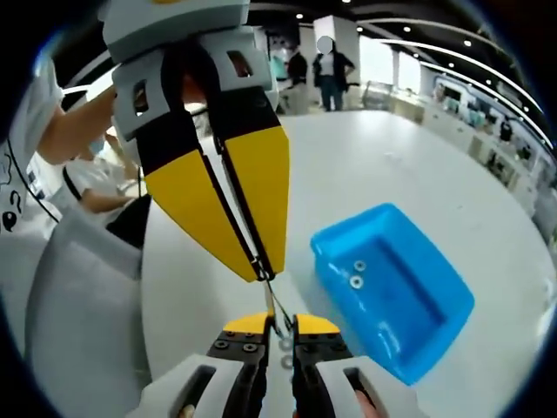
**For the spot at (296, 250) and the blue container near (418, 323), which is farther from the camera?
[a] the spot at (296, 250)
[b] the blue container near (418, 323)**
a

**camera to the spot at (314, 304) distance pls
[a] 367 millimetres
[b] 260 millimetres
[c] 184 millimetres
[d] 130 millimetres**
c

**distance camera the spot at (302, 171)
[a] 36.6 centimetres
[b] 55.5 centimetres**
a

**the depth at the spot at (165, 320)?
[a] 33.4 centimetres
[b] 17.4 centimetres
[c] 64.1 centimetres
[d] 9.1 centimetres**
b

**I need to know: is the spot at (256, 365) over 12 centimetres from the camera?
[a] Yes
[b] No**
b

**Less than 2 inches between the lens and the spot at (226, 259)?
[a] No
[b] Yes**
a

